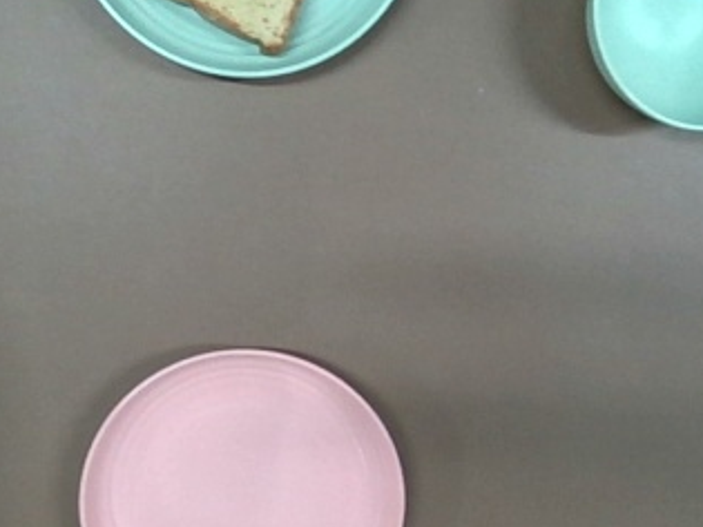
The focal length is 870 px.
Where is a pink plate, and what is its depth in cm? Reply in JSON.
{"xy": [242, 485], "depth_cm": 55.2}
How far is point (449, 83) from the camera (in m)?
0.52
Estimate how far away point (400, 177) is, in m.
0.52
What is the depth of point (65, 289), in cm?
52.3
